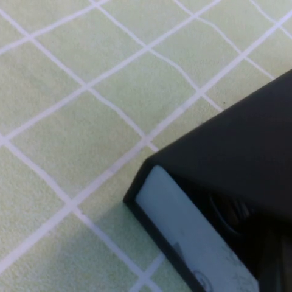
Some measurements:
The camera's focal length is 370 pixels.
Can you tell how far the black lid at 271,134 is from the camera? 12.0 centimeters
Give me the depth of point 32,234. 13.7 centimeters
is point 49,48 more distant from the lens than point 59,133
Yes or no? yes
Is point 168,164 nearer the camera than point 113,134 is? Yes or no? yes
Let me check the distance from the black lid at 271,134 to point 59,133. 8.9 centimeters
